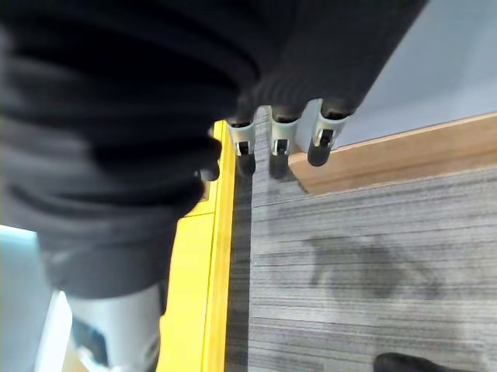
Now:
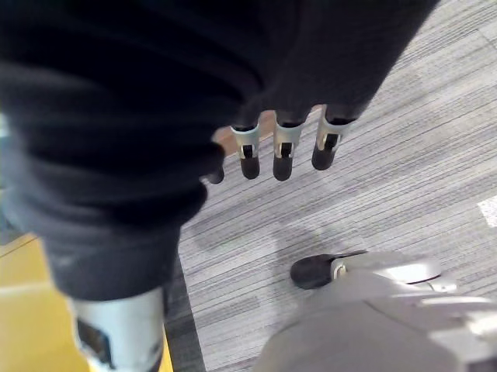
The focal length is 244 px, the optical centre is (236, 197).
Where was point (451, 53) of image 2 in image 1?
out of view
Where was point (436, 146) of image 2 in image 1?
out of view
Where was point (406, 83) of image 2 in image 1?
out of view
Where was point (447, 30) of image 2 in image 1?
out of view
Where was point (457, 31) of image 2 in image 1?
out of view
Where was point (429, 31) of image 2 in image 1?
out of view
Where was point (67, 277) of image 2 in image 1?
on the gripper
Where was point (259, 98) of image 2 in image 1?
on the gripper
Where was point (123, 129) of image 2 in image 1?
on the gripper
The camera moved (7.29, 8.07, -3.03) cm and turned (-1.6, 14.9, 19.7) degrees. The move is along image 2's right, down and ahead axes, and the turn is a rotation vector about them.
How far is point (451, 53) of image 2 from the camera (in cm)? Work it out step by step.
Same point in image 1: out of view, so can't triangulate
Depth ≈ 53.7 cm
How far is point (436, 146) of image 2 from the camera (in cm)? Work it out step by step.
Same point in image 1: out of view, so can't triangulate
Depth ≈ 50.7 cm
